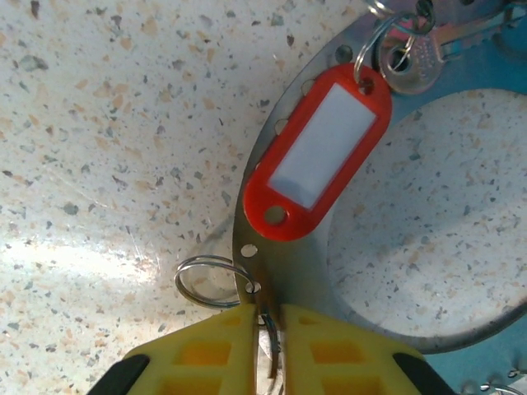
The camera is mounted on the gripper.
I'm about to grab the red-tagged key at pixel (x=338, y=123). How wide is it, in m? 0.022 m.
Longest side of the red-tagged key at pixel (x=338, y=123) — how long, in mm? 50 mm.
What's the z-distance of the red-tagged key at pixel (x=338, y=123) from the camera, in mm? 80 mm.
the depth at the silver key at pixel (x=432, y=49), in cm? 8.4 cm.
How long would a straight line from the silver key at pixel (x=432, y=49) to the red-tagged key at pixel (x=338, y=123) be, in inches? 1.3 in.
